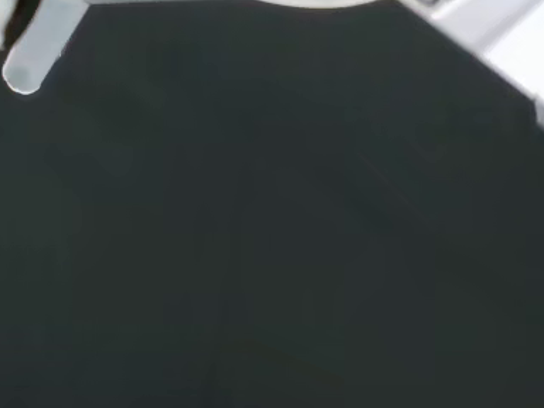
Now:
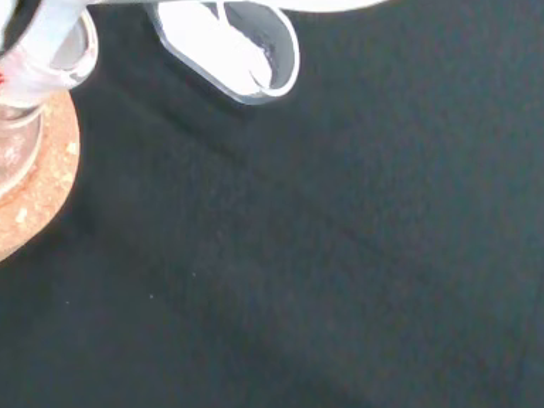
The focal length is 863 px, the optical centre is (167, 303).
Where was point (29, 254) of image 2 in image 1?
out of view
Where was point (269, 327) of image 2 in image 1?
out of view
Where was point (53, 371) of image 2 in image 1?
out of view
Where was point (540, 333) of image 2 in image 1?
out of view
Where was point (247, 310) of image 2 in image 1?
out of view
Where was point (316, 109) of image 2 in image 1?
out of view
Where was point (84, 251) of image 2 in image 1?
out of view
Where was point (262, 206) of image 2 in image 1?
out of view
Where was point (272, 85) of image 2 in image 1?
out of view
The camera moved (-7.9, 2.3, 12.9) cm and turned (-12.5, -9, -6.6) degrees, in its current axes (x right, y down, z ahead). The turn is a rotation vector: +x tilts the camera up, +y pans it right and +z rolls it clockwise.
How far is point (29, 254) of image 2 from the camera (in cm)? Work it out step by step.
Same point in image 1: out of view, so can't triangulate
Depth by eye ≈ 27.8 cm
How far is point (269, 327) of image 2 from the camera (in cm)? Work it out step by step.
Same point in image 1: out of view, so can't triangulate
Depth by eye ≈ 31.4 cm
